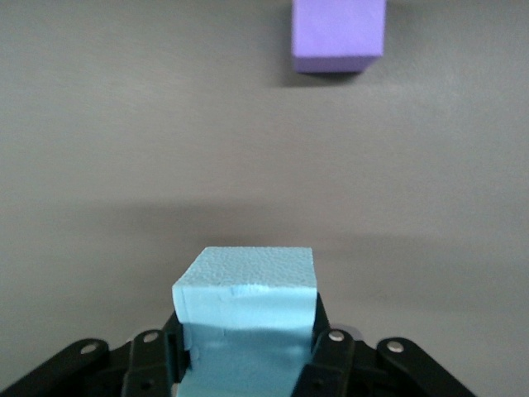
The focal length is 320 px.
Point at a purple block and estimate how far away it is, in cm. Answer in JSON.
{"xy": [338, 35], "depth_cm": 22.7}
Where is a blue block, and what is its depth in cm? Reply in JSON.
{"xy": [245, 318], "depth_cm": 12.7}
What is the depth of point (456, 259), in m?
0.30
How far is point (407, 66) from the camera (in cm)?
27.6
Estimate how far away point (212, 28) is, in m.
0.28
